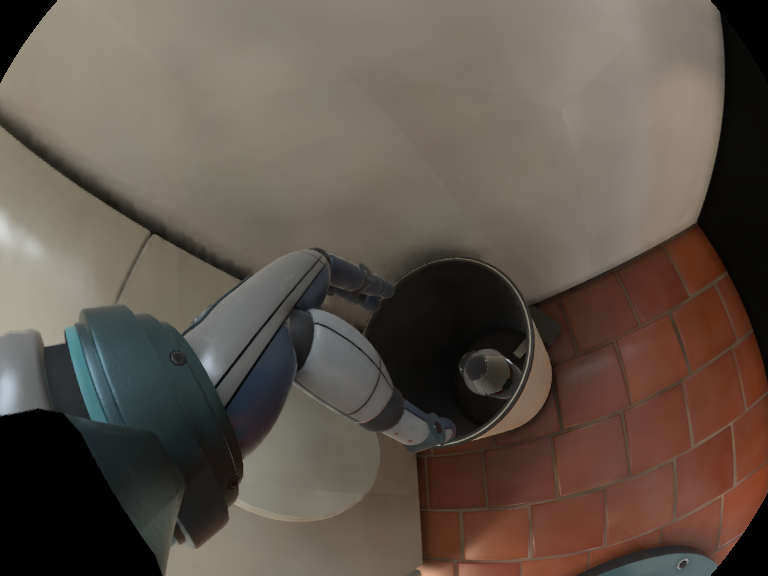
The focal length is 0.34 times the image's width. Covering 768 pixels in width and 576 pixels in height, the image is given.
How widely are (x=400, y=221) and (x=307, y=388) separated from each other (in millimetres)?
294

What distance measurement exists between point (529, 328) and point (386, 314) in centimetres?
22.7

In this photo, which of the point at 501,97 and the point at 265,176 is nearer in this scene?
the point at 501,97

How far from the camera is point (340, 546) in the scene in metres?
0.284

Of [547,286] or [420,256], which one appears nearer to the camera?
[420,256]

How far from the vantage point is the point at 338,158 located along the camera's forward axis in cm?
25.9

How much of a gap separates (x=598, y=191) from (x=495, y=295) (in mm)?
242

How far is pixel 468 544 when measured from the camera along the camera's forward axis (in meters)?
0.377

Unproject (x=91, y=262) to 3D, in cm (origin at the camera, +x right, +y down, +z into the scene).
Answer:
(-36.7, -3.2, 17.9)

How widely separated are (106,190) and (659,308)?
104.5 cm

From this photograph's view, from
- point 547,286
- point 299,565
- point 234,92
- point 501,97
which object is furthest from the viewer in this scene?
point 547,286

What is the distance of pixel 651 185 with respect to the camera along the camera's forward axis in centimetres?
25.3

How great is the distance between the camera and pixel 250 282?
0.274 feet

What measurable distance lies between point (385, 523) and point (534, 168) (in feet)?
2.159

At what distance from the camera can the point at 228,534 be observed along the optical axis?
0.183m

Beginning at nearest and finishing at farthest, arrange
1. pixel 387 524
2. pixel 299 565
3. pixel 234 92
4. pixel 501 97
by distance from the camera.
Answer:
pixel 234 92 < pixel 501 97 < pixel 299 565 < pixel 387 524

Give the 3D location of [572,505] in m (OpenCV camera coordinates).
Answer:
(0.382, 0.441, 0.299)

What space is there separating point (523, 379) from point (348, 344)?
0.709 ft

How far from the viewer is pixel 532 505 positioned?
1.160 ft

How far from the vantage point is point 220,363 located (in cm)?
5.2

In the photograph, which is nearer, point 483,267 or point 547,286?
point 483,267

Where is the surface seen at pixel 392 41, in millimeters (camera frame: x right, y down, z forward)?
(7, -213, 156)

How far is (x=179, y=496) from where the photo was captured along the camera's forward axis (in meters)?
0.018
